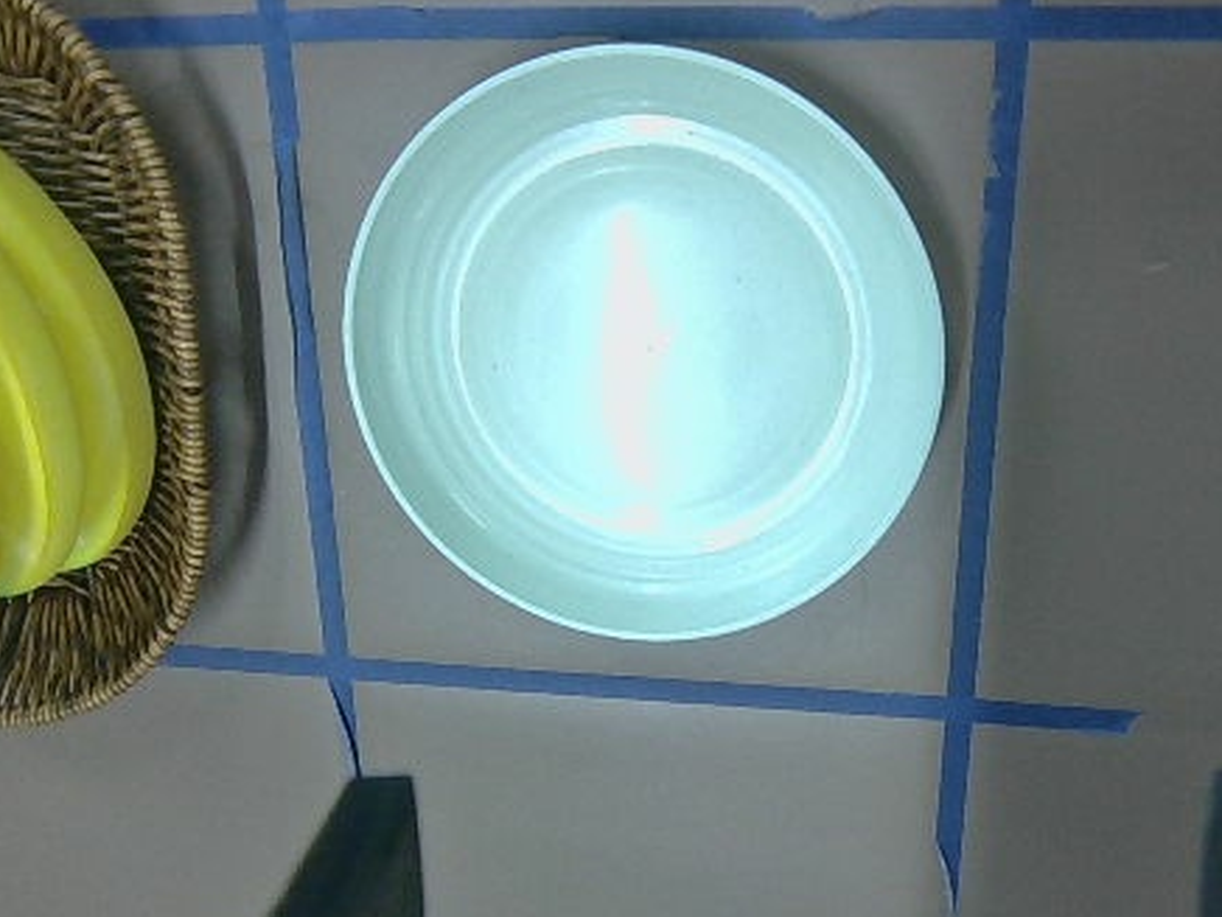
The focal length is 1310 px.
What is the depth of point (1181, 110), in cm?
39.8
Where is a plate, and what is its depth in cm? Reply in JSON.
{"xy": [646, 315], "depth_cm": 43.6}
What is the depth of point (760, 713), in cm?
48.8
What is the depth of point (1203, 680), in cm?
45.9
